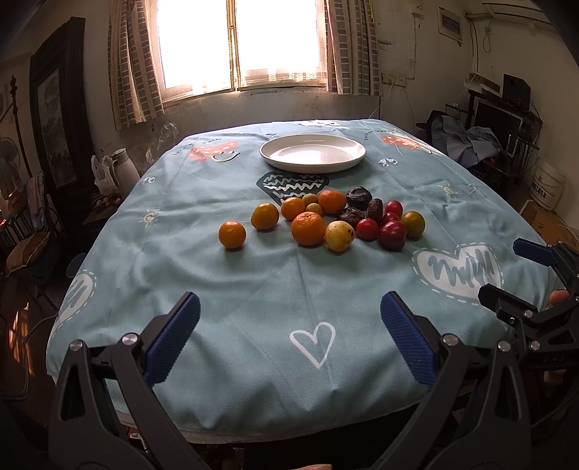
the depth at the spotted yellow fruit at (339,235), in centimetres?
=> 26.9 centimetres
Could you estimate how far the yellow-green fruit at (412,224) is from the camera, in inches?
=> 11.0 inches
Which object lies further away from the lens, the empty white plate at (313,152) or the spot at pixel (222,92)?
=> the spot at pixel (222,92)
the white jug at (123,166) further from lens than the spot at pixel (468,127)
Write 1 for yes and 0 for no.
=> 0
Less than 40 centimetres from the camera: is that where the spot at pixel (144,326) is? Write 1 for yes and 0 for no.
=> 1
